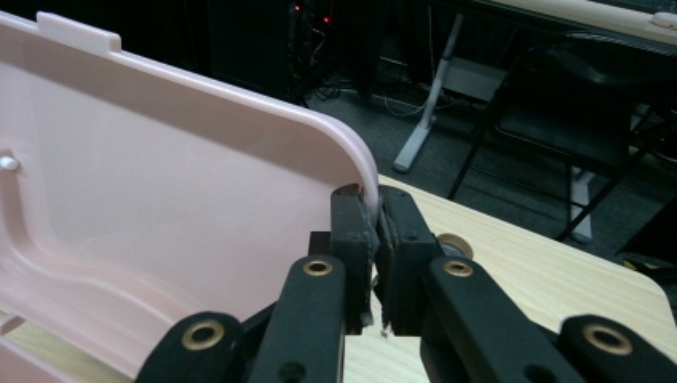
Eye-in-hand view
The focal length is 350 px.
1. Guess how far the spot at pixel <270, 182> is from the lens. Answer in centimetres. Answer in a sentence.
The distance from the camera to the spot at pixel <270, 182> is 16 cm.
2. Say which is more distant from the camera: the spot at pixel <610, 203> or the spot at pixel <179, 107>. Answer in a sentence.
Ranking the spot at pixel <610, 203> and the spot at pixel <179, 107> by depth, the farther comes out as the spot at pixel <610, 203>.
3. What's the depth of the spot at pixel <300, 96> in this frame? Answer in centimetres. Answer in a sentence.
The spot at pixel <300, 96> appears at a camera distance of 180 cm.
4. Please tell me the depth of the spot at pixel <115, 192> as seen from the camera. Answer in centimetres. Answer in a sentence.
The spot at pixel <115, 192> sits 19 cm from the camera.
5. camera to the spot at pixel <40, 165> distance pls
Answer in centimetres. Answer in a sentence.
From where the picture was taken, the spot at pixel <40, 165> is about 20 cm away.
